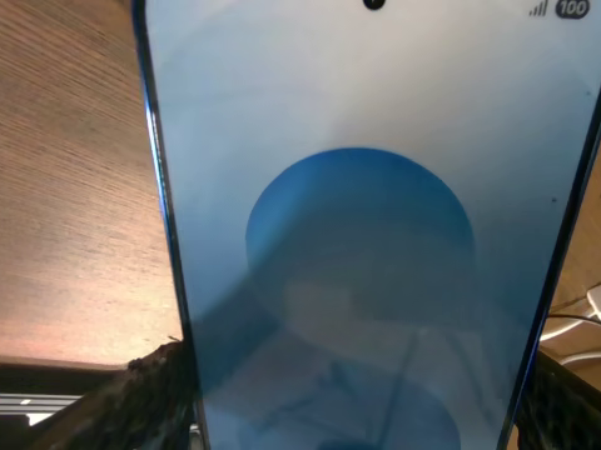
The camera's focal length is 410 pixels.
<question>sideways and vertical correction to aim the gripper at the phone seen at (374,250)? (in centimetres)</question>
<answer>0.3 right, then 3.6 up</answer>
